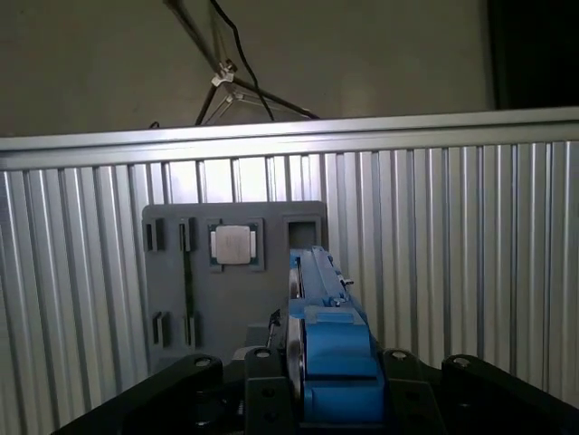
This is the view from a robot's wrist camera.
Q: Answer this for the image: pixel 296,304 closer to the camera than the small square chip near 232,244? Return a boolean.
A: True
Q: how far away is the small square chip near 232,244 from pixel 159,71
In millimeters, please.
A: Looks like 996 mm.
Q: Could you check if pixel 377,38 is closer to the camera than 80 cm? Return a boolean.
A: False
